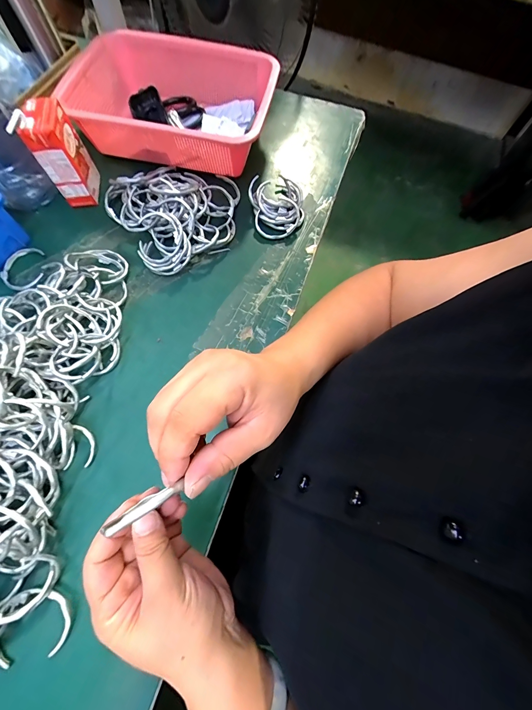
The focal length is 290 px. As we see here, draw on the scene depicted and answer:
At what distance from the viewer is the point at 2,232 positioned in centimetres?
37.7

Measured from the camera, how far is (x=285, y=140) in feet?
1.673

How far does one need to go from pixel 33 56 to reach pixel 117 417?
608mm

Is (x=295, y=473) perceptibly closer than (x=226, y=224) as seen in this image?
Yes

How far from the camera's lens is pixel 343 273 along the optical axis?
4.025 feet

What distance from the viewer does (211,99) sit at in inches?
20.65

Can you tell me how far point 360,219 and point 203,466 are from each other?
1.525 m

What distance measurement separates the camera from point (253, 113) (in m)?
0.478

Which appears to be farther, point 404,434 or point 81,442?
point 81,442

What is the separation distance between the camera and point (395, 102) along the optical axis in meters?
1.640

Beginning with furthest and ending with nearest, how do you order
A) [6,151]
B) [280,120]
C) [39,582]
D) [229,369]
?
1. [280,120]
2. [6,151]
3. [39,582]
4. [229,369]

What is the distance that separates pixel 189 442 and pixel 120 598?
0.391ft

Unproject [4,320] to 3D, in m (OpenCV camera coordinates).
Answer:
(-0.297, -0.039, 0.332)

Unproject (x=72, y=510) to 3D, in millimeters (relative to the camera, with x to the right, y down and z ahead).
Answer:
(-199, 160, 301)

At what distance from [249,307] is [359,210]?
1.300 meters

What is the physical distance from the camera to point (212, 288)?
401 mm

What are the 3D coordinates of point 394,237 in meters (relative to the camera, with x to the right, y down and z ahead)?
(0.643, -0.589, 1.460)

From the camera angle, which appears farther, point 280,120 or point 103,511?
point 280,120

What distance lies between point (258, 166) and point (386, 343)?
0.418 m

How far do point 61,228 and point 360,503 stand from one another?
20.47 inches

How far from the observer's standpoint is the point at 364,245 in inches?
57.01

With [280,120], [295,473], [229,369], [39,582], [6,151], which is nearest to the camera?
[229,369]

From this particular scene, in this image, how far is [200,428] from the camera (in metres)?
0.153
